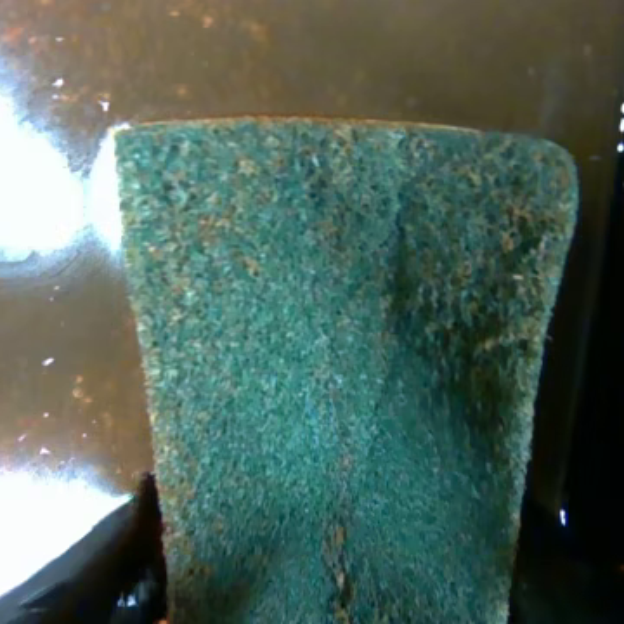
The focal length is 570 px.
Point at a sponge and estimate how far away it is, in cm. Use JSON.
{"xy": [340, 363], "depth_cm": 6.7}
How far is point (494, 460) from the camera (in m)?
0.070
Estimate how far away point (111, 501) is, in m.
0.097
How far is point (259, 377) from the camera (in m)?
0.066
